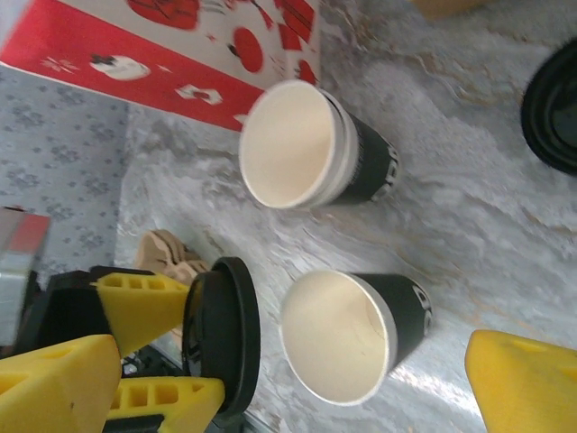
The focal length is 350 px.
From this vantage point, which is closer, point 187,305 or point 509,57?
point 187,305

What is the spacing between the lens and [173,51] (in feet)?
0.811

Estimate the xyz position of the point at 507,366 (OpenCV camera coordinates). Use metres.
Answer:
(0.048, 0.033, 0.078)

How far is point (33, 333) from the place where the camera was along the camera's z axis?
16.6 cm

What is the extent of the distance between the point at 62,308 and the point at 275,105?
189mm

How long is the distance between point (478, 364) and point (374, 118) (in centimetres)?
28.6

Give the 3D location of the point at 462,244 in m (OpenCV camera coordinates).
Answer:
(0.139, 0.022, 0.281)

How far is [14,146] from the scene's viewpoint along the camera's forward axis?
63.8cm

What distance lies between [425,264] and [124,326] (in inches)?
9.29

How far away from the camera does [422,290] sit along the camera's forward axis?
0.937 feet

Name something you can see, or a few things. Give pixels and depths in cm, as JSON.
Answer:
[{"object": "marble table", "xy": [469, 216], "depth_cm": 27.9}, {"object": "bag", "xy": [134, 46], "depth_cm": 24.0}]

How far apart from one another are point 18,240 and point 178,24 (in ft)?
0.621

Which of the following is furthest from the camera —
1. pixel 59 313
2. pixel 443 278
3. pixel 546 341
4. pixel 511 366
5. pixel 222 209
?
pixel 222 209

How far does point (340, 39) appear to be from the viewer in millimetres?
372

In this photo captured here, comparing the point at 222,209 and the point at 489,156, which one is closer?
the point at 489,156

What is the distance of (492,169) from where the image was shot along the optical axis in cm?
26.9

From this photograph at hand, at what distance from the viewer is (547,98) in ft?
0.750

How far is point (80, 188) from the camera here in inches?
28.48
